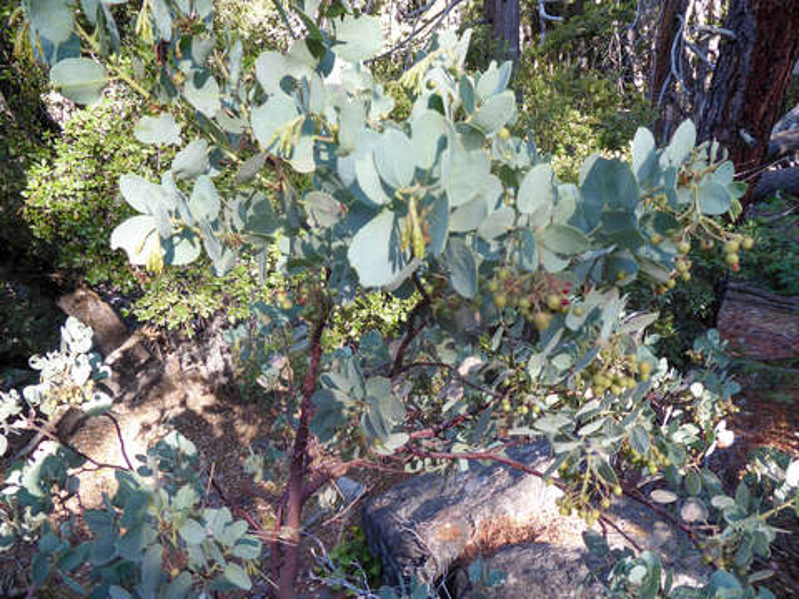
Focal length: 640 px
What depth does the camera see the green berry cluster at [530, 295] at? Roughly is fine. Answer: Approximately 521 mm
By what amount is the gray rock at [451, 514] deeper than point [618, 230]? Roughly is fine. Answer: Approximately 801 mm
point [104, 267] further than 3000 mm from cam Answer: Nope
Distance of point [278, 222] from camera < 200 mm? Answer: Nope
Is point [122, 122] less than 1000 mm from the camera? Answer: Nope
